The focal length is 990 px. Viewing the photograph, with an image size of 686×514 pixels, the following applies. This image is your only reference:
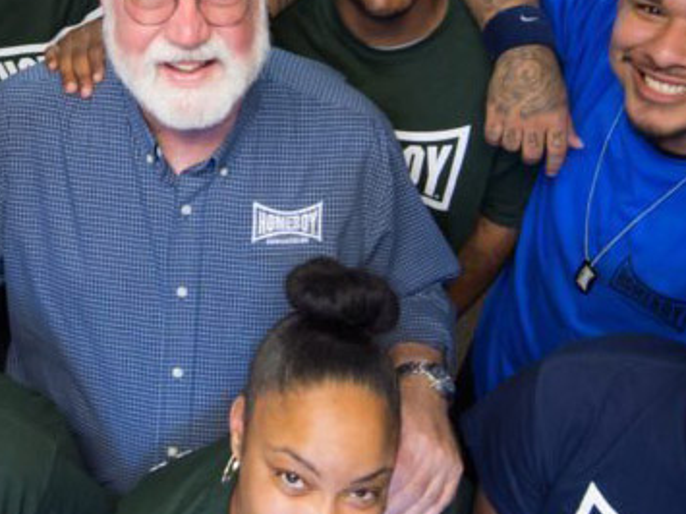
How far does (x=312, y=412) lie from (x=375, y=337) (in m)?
0.35

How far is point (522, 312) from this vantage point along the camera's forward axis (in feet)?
6.33

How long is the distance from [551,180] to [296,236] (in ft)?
1.73

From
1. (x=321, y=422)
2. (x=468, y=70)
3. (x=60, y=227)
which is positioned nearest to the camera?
(x=321, y=422)

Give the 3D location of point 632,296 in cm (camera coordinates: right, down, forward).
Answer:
(46, 6, 172)

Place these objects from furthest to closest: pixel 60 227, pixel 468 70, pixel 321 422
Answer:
1. pixel 468 70
2. pixel 60 227
3. pixel 321 422

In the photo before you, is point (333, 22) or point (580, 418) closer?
point (580, 418)

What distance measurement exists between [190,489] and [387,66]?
88 cm

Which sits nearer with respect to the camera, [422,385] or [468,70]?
[422,385]

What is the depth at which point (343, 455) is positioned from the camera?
49.5 inches

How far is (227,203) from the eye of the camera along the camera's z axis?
1.54 m

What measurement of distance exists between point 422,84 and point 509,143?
0.20 meters

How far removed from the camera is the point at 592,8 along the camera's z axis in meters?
1.95

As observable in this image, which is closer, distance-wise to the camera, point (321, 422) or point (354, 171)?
point (321, 422)

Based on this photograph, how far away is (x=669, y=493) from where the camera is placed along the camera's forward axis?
140 cm

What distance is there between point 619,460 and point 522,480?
0.15m

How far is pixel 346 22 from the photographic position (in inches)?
74.1

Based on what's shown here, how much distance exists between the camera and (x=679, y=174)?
1659 millimetres

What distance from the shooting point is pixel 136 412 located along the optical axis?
5.14ft

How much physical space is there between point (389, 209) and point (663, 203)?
421 mm

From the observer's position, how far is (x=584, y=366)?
1.47m

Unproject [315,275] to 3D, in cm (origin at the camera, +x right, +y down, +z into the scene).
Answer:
(-4, 3, 141)

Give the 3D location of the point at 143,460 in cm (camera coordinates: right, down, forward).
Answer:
(-33, 33, 160)
